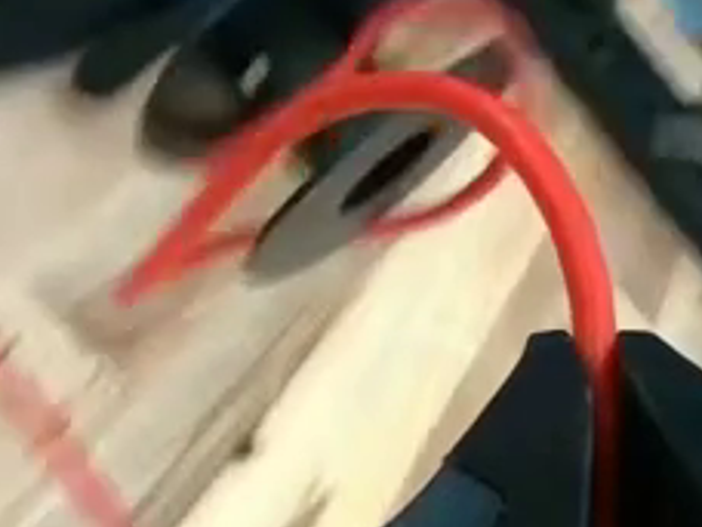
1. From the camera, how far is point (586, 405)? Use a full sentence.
In camera coordinates, point (586, 405) has a depth of 0.084 meters.
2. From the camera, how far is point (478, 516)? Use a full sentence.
In camera coordinates, point (478, 516) has a depth of 0.066 meters.
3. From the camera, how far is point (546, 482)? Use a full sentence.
In camera coordinates, point (546, 482) has a depth of 0.070 meters.
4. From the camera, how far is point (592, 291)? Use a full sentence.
In camera coordinates, point (592, 291) has a depth of 0.103 meters.
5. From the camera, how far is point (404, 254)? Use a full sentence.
In camera coordinates, point (404, 254) has a depth of 0.383 meters.
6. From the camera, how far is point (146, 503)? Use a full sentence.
In camera coordinates, point (146, 503) has a depth of 0.281 meters.
